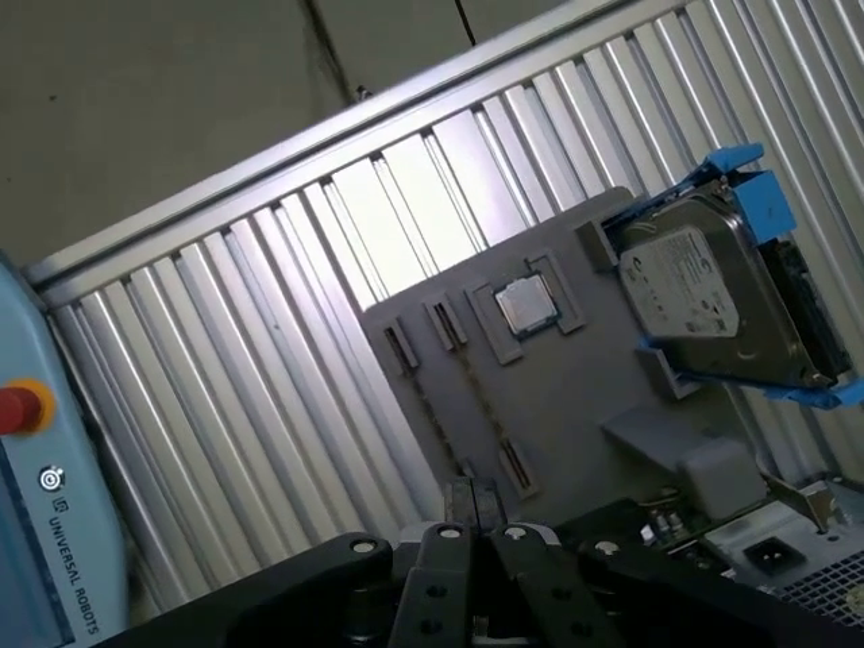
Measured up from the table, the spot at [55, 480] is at 4 centimetres.
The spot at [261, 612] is 29 centimetres above the table.
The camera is 37 centimetres above the table.
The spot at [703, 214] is 14 centimetres above the table.
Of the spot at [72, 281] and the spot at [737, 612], the spot at [737, 612] is higher.
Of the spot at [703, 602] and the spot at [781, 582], the spot at [703, 602] is higher.
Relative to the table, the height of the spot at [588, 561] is 27 centimetres.
